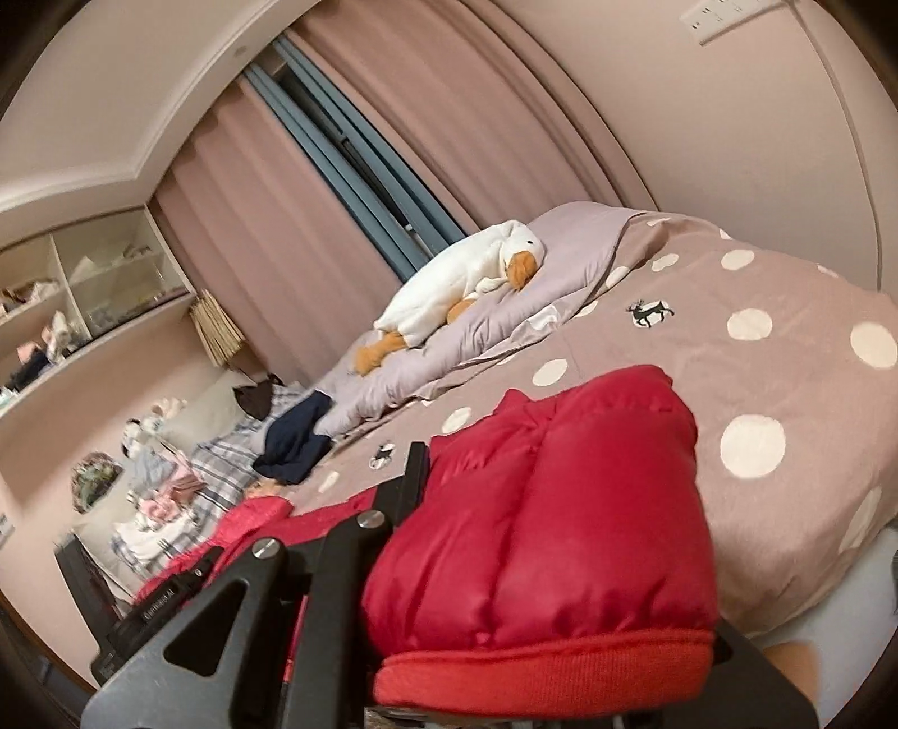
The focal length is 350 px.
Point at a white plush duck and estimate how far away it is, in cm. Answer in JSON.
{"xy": [506, 252], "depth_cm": 95.4}
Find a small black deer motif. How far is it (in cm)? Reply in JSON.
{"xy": [646, 314], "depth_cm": 47.7}
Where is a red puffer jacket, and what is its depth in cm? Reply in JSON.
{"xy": [547, 580], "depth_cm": 4.6}
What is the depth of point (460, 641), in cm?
4.4
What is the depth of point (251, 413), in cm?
148.6
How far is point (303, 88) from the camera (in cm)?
124.5
